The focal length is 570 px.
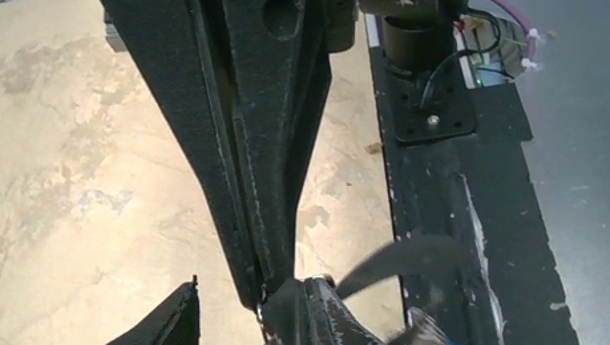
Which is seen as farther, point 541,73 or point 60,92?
point 60,92

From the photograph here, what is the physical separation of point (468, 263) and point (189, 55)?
357mm

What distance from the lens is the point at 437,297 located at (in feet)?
1.388

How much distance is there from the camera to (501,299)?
0.411 m

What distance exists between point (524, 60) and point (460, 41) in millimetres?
63

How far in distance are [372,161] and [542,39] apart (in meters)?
0.200

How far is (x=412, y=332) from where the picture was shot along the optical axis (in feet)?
1.313

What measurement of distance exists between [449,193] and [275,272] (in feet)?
1.147

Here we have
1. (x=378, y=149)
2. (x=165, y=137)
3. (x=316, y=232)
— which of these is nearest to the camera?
(x=316, y=232)

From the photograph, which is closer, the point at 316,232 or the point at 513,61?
the point at 316,232

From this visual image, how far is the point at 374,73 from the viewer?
1.844 feet

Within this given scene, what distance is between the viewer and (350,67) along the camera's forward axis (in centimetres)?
57.6

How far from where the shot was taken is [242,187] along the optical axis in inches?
5.36

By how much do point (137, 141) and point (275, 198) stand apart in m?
0.465

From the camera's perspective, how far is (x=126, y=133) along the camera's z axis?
0.579m

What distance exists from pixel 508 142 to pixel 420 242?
0.400ft

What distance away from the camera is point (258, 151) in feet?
0.427

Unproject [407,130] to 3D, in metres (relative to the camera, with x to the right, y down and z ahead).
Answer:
(0.090, -0.036, 0.508)

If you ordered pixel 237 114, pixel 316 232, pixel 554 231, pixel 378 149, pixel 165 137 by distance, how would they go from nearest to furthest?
pixel 237 114
pixel 554 231
pixel 316 232
pixel 378 149
pixel 165 137

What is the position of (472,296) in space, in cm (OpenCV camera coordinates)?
(12.2, 9.1, 41.8)

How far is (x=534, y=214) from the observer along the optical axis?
443mm

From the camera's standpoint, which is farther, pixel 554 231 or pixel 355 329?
pixel 554 231

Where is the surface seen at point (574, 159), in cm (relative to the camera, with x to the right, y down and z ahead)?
(21.6, -1.0, 46.3)
